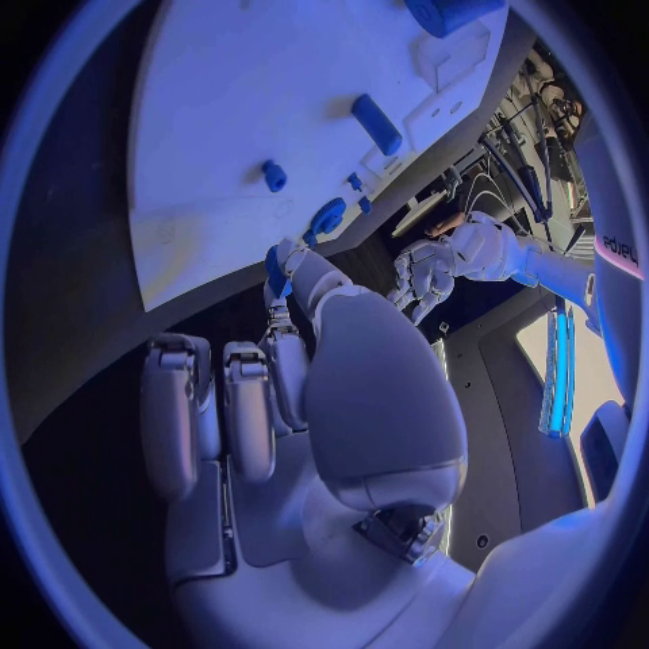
Prompt: How far back from the lens is the spot at pixel <386, 161>?
[1] 0.1 m [2] 0.4 m [3] 0.2 m
Response: 3

Prompt: Find the distance between the spot at pixel <472, 325> and the camera.
[1] 6.1 m [2] 3.8 m [3] 2.4 m [4] 9.6 m
Response: 3

Prompt: distance from camera to the spot at pixel <467, 360>?
[1] 2.0 m [2] 3.6 m
Response: 1

Prompt: Tell me how far into the scene the spot at pixel <473, 425> sits, measured from the camera.
[1] 2.1 m [2] 1.3 m
Response: 2

Prompt: Give the 3D distance separating the spot at pixel <467, 360> and the spot at pixel <468, 345>. Roughly is fine.
Response: 0.3 m

